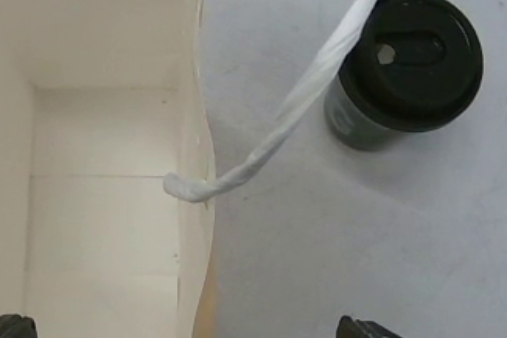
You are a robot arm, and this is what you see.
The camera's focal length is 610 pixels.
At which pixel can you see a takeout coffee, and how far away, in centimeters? (408, 69), 36 centimeters
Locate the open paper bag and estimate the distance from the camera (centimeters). (3, 161), 37 centimeters
